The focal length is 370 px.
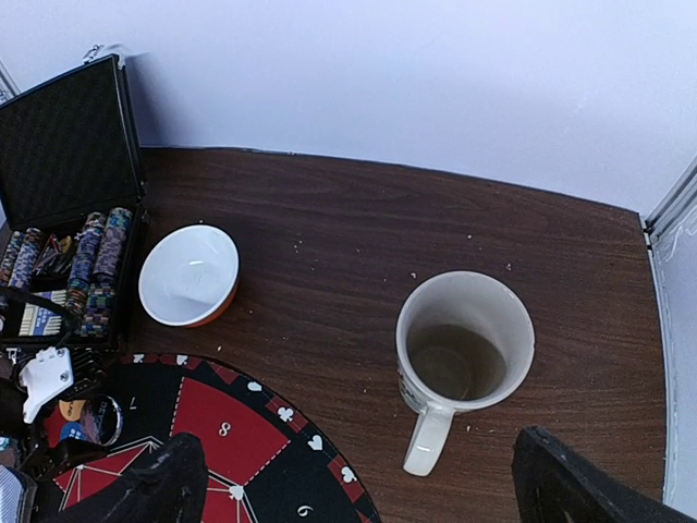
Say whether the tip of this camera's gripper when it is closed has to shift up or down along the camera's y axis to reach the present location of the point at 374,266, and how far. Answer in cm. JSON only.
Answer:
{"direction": "up", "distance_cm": 4.5}

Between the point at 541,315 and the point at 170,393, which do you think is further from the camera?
the point at 541,315

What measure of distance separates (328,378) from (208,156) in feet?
1.238

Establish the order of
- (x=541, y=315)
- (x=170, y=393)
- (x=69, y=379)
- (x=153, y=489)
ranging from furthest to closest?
(x=541, y=315)
(x=170, y=393)
(x=69, y=379)
(x=153, y=489)

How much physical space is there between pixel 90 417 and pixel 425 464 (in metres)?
0.369

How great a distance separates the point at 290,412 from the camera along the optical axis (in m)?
0.331

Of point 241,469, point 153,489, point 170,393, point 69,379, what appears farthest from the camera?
point 170,393

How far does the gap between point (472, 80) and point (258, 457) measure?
1.453 feet

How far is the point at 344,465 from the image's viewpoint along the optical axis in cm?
30.3

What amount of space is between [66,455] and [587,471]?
374mm

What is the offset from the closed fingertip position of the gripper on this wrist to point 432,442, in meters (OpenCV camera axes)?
(0.047, 0.059, 0.113)

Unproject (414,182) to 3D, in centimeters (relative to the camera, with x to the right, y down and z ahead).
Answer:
(7.8, -9.8, 47.0)

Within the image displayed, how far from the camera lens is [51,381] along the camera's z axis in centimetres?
22.6

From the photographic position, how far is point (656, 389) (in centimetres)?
30.7

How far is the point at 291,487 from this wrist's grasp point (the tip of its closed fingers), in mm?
262

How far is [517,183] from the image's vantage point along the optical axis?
463 mm

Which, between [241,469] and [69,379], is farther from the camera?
[241,469]

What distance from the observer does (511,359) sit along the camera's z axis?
241 millimetres

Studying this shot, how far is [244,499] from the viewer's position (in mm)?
287

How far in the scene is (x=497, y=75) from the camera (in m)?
0.344

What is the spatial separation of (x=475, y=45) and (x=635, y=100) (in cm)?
19.6

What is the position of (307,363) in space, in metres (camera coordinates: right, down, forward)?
(-0.046, 0.105, 0.358)

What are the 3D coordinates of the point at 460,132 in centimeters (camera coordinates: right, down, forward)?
(13.0, -15.3, 42.2)

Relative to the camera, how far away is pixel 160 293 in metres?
0.365

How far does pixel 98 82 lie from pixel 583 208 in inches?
26.53

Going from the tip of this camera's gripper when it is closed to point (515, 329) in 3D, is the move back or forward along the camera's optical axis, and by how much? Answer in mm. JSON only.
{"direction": "forward", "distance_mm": 146}

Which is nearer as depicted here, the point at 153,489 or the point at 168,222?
the point at 153,489
